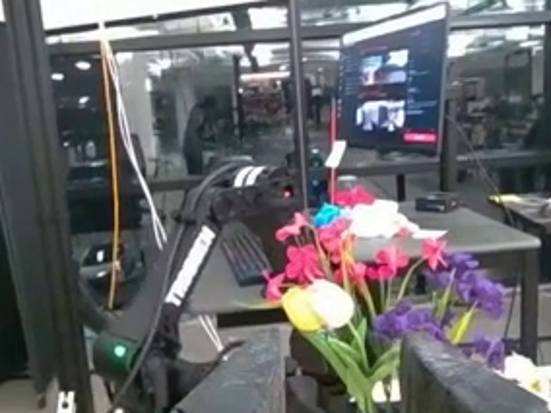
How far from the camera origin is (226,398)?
7.7 cm

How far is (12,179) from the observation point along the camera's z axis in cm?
271.1

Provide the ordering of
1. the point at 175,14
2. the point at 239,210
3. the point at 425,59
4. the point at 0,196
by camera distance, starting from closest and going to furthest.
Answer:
the point at 239,210 → the point at 425,59 → the point at 0,196 → the point at 175,14

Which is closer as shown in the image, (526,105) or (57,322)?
(57,322)

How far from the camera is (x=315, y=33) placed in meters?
3.526

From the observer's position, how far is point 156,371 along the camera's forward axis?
627 mm

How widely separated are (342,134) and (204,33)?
2.040 m

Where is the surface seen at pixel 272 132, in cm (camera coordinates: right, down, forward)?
(-1.3, -41.2, 358.6)

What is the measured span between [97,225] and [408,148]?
2.514 m

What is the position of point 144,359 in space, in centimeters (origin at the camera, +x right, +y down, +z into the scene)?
(-12.8, 15.1, 61.3)

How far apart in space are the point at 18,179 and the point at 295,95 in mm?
1537

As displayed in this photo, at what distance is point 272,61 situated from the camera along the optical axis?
11.668 feet

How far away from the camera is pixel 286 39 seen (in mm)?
3540

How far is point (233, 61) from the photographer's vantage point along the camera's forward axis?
3556 millimetres

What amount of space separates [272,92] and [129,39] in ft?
2.737

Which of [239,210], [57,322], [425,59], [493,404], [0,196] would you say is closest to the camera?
[493,404]

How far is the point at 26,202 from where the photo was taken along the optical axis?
109.05 inches

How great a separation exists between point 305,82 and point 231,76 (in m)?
0.413

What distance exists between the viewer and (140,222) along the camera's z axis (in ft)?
11.564

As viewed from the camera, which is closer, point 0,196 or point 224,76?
point 0,196

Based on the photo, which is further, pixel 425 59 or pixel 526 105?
pixel 526 105

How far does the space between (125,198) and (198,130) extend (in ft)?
1.836

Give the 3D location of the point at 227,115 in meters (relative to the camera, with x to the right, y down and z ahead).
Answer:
(-0.263, -0.508, 3.579)
